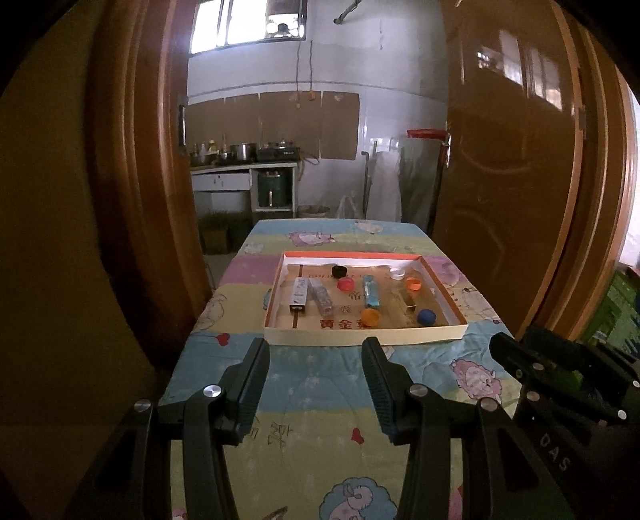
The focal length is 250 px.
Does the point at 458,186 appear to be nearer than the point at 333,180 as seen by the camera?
Yes

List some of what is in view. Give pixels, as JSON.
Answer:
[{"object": "shallow orange-rimmed cardboard tray", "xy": [360, 340]}]

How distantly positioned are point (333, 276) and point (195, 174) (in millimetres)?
1694

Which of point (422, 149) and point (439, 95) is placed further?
point (439, 95)

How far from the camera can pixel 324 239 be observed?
0.643m

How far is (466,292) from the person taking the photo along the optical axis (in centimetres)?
44.2

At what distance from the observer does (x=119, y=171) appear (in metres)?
0.187

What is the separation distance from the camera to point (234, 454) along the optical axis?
7.48 inches

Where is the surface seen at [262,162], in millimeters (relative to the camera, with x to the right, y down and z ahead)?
(-392, -841, 1593)

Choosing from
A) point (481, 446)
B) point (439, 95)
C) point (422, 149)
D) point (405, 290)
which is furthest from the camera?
point (439, 95)

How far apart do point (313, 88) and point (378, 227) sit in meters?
1.823

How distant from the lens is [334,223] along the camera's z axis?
2.468ft

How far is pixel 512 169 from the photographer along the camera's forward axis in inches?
21.35

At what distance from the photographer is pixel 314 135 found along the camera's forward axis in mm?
1935

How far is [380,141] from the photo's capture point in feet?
6.430

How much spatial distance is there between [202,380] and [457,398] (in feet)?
1.045

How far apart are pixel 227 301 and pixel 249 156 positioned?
5.424 feet

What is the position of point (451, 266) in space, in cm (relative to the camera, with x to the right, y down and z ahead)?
(33.0, -3.2, 54.1)
